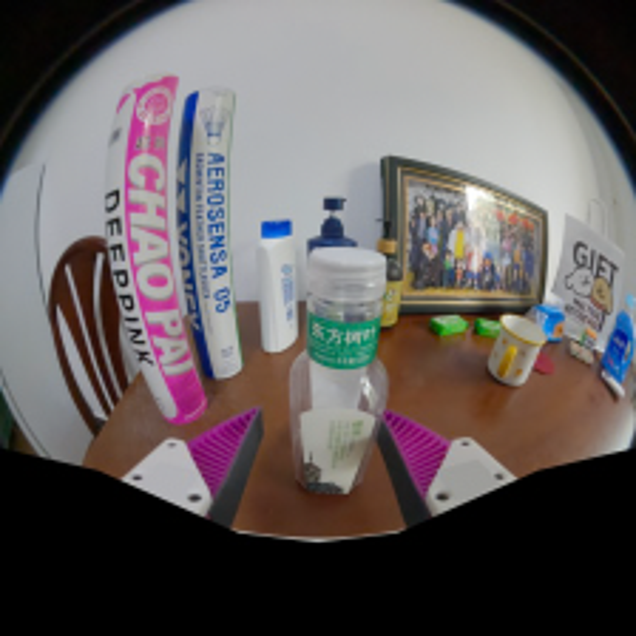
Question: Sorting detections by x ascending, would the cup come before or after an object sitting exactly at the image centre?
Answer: After

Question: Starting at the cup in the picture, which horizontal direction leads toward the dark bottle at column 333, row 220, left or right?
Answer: Left

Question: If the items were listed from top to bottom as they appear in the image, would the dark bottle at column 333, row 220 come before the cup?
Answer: Yes

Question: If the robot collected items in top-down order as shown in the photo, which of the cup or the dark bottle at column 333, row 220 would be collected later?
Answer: The cup

